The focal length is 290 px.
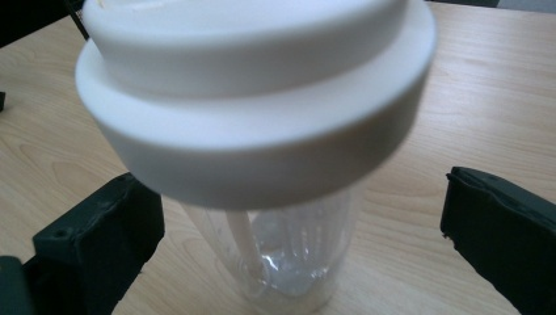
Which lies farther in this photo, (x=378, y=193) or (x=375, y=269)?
(x=378, y=193)

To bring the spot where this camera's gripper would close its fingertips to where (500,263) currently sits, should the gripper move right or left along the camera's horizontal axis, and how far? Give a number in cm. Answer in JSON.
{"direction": "right", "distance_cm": 4.3}

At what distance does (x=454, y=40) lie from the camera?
0.356 meters

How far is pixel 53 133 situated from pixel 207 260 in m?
0.245

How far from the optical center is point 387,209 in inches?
8.49

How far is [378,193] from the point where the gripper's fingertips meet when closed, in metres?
0.135

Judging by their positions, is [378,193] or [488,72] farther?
[488,72]

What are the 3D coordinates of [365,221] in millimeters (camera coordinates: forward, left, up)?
(211, -65, -47)

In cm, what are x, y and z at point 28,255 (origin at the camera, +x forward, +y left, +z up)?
(21.8, 19.1, -7.5)

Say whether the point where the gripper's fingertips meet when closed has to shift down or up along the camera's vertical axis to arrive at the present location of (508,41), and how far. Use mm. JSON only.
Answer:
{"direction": "up", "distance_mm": 147}

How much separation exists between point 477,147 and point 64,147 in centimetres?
39.6

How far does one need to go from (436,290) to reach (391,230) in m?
0.045

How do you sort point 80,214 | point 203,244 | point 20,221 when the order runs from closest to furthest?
1. point 80,214
2. point 203,244
3. point 20,221

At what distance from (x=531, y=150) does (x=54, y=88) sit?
20.69 inches

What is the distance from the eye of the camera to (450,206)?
7.9 centimetres

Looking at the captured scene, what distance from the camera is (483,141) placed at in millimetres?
249

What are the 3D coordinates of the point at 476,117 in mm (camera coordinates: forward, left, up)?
(268, -189, 38)

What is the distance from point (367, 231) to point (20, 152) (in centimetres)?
35.0

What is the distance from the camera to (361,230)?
0.207m

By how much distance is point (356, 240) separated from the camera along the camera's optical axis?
0.665ft

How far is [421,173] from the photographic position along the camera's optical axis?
23.3 cm

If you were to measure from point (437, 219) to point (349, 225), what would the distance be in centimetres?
6.5

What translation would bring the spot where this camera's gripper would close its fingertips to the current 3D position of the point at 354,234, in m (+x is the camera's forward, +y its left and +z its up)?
(0.093, -0.047, -0.049)

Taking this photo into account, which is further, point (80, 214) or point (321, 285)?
point (321, 285)

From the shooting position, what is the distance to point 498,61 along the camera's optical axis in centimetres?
32.0

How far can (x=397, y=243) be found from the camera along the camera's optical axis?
0.198 m

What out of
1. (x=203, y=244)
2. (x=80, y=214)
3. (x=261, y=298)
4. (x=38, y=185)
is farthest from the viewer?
(x=38, y=185)
